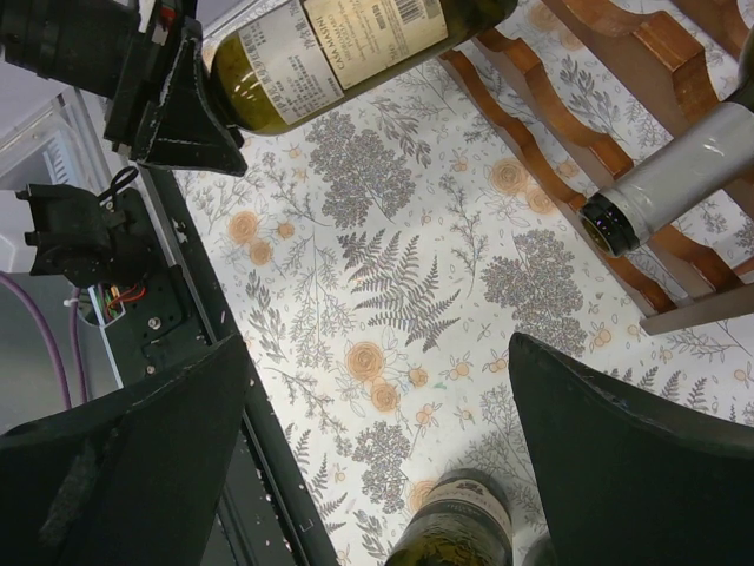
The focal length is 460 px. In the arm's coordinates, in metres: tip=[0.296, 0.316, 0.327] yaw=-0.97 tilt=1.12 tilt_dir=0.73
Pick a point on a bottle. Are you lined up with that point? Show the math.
Bottle: pixel (310, 56)
Where the gripper would land if lowered straight down: (464, 380)
Offset right in the image ≈ -0.067 m
Offset up in the image ≈ 0.195 m
Image right, in the arm's axes = (cos(yaw), sin(yaw)) = (cos(-0.97), sin(-0.97)) = (0.565, -0.825)
Image up, in the arm's axes = (-sin(yaw), cos(yaw)) = (0.825, 0.565)
Move = offset right × image right + offset up × image up = -0.067 × (0.565, -0.825) + 0.195 × (0.825, 0.565) = (0.123, 0.165) m
Goal = tip + move = (0.296, 0.316) + (0.123, 0.165) = (0.419, 0.481) m
Distance to move = √(0.123² + 0.165²) = 0.206 m
Lined up (within 0.02 m)? 0.206 ≥ 0.02, so no
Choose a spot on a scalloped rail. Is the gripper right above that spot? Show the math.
Scalloped rail: pixel (642, 289)
Where the gripper would land if lowered straight down: (464, 380)
Offset right in the image ≈ 0.155 m
Offset up in the image ≈ 0.070 m
Image right, in the arm's axes = (cos(yaw), sin(yaw)) = (cos(-0.97), sin(-0.97)) = (0.565, -0.825)
Image up, in the arm's axes = (-sin(yaw), cos(yaw)) = (0.825, 0.565)
Move = offset right × image right + offset up × image up = 0.155 × (0.565, -0.825) + 0.070 × (0.825, 0.565) = (0.145, -0.088) m
Goal = tip + move = (0.296, 0.316) + (0.145, -0.088) = (0.441, 0.228) m
Distance to move = √(0.145² + (-0.088)²) = 0.170 m
Lined up (within 0.02 m)? 0.170 ≥ 0.02, so no
